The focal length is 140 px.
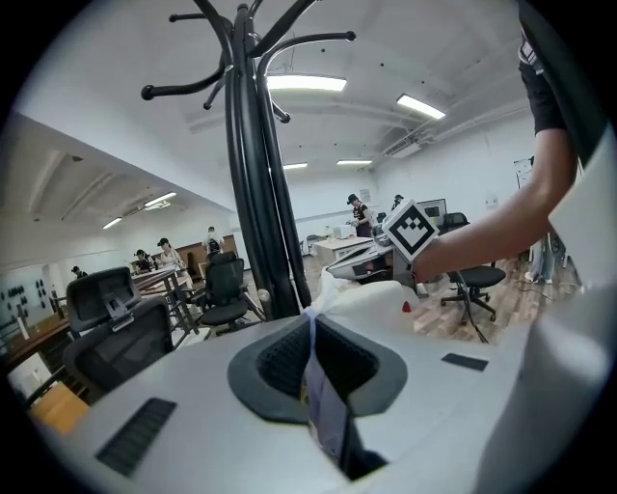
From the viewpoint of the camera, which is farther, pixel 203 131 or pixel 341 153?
pixel 341 153

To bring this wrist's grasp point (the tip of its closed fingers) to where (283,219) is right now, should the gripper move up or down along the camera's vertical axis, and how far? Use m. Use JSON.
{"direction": "up", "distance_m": 0.079}

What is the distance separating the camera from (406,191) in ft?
13.558

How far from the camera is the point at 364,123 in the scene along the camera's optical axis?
9.221 feet

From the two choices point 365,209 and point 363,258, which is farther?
point 365,209

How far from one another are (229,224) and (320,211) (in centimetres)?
323.2

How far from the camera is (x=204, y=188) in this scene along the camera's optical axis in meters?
2.456

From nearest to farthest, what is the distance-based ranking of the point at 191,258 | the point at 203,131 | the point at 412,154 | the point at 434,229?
the point at 434,229, the point at 203,131, the point at 412,154, the point at 191,258

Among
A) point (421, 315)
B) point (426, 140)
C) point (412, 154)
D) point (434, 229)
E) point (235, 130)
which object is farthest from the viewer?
point (412, 154)

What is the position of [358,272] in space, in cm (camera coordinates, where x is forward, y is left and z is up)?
(23.4, -8.3, -4.3)

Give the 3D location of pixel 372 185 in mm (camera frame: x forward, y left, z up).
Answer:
(5439, -2627, 2515)

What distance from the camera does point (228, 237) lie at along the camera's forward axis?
4698 millimetres

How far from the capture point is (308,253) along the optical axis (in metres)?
5.396

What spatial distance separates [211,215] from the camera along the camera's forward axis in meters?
4.381

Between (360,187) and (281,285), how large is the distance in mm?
6115

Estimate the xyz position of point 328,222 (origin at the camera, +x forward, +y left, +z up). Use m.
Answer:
(5.378, -0.734, 0.917)

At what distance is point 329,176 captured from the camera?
200.20 inches

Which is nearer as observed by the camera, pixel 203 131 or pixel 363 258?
pixel 363 258

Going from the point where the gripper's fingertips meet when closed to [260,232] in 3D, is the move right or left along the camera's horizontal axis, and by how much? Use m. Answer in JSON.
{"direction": "left", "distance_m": 0.049}

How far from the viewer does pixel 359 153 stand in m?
4.189

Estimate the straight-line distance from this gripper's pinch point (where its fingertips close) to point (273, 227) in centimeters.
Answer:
8.3

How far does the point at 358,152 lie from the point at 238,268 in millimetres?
4800

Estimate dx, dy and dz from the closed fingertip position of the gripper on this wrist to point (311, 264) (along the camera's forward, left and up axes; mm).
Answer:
(4139, -84, -482)

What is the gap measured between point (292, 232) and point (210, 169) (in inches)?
155.51

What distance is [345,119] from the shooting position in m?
2.616

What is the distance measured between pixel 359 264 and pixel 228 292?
1.889m

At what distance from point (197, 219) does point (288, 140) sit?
395.1 centimetres
